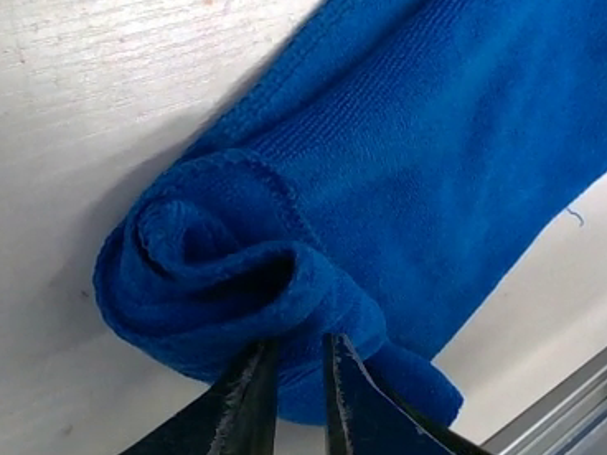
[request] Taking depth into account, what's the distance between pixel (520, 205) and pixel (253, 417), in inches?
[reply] 6.5
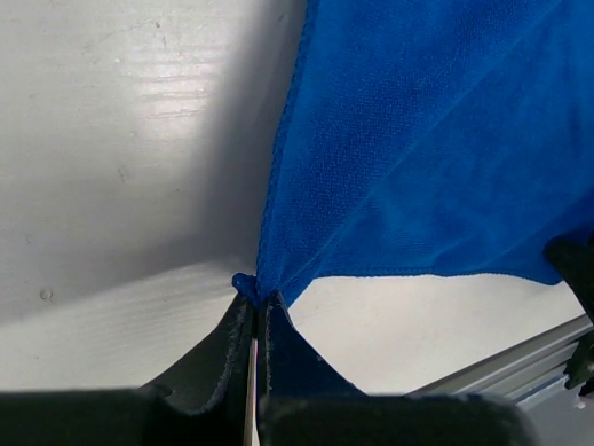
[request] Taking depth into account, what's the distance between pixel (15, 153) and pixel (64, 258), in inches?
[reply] 1.4
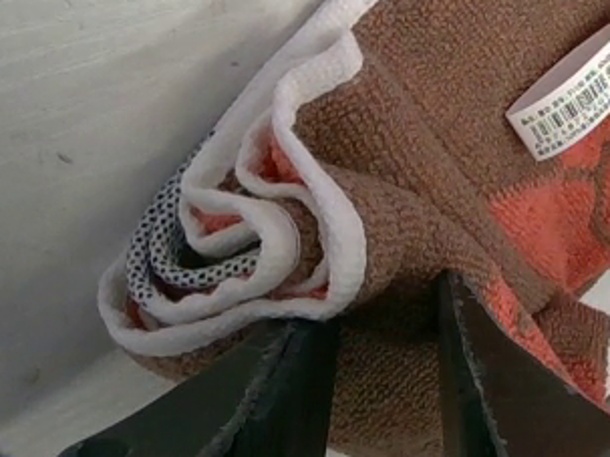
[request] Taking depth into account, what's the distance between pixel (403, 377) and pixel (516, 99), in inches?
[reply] 2.6
